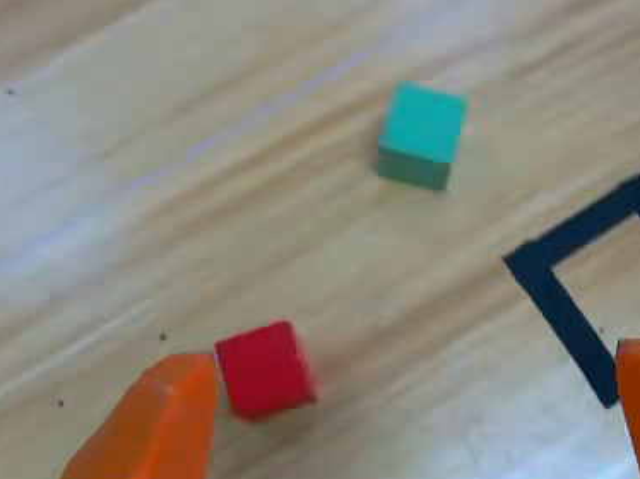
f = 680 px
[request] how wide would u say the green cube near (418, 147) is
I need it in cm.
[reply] Roughly 4 centimetres.
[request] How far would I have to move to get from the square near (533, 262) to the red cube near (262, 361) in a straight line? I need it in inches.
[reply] Roughly 6 inches.
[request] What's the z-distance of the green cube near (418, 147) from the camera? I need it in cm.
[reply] Roughly 36 centimetres.
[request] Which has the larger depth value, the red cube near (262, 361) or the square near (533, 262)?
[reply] The square.
